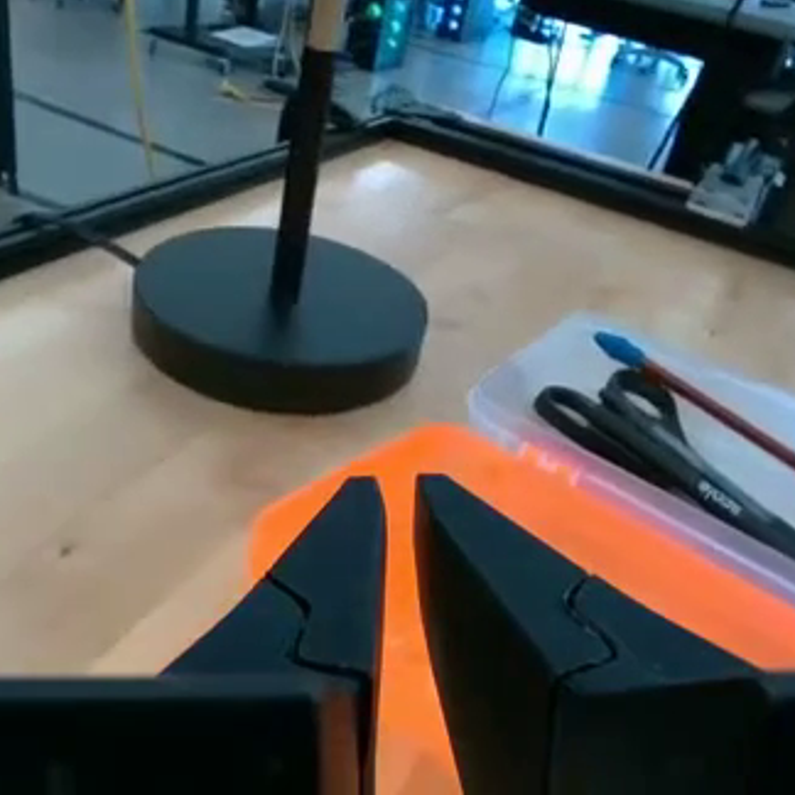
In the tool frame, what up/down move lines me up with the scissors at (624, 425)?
Down by 0.094 meters.
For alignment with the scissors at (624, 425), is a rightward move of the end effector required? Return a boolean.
True
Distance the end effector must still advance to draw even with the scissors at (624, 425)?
Around 0.231 meters.
